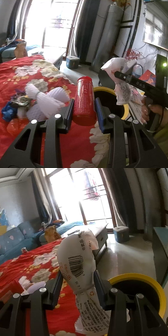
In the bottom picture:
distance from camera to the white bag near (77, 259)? 0.11 metres
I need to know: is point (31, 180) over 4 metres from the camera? no
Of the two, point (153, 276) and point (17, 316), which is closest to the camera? point (17, 316)
